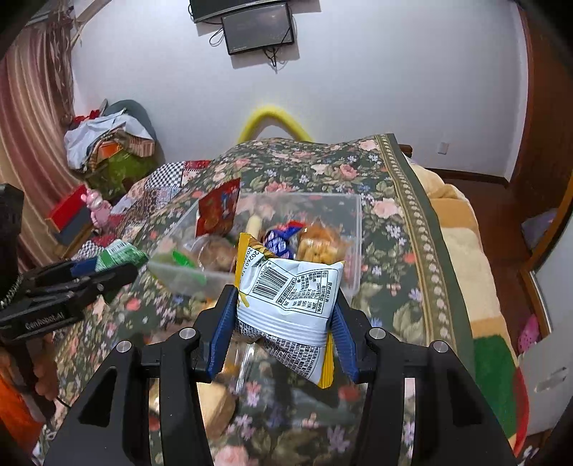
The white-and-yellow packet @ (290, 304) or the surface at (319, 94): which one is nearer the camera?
The white-and-yellow packet @ (290, 304).

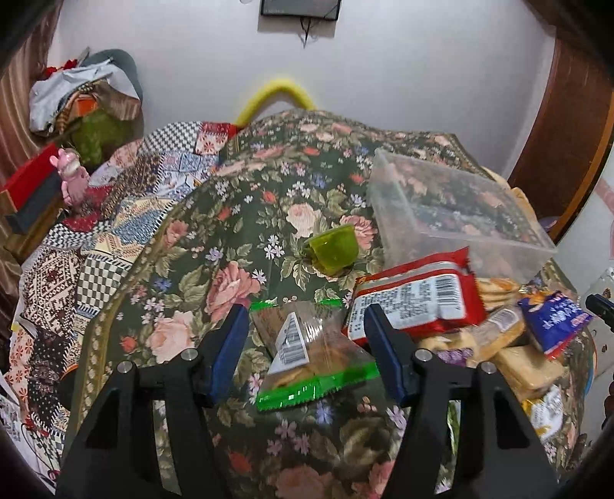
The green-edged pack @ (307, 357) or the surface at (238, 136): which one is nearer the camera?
The green-edged pack @ (307, 357).

